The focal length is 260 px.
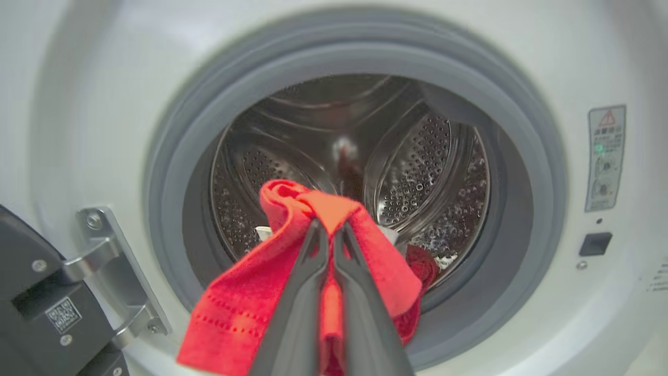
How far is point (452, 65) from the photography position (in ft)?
0.50

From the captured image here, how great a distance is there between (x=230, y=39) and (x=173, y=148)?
0.08 m

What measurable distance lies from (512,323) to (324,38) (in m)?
0.29

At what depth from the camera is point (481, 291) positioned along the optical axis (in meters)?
0.23

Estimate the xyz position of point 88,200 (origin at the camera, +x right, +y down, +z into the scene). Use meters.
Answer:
(-0.197, -0.001, 0.197)

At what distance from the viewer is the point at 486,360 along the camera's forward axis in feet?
0.86

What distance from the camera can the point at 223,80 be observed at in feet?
0.50

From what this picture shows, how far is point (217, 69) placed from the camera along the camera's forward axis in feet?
0.50

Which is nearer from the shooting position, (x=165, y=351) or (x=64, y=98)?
(x=64, y=98)

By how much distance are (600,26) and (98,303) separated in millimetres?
408

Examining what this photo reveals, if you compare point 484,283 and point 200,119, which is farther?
point 484,283

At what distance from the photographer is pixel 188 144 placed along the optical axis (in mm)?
174

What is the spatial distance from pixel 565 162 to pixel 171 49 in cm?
27.2

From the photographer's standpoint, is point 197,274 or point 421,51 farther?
point 197,274

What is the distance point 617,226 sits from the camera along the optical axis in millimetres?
188

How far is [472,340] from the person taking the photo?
9.76 inches

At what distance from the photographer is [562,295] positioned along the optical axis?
0.727 ft

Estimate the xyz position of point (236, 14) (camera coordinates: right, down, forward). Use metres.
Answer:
(-0.056, -0.106, 0.140)

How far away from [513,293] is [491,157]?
0.12 metres

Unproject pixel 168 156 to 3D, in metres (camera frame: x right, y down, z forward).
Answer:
(-0.118, -0.032, 0.179)

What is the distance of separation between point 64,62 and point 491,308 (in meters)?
0.38
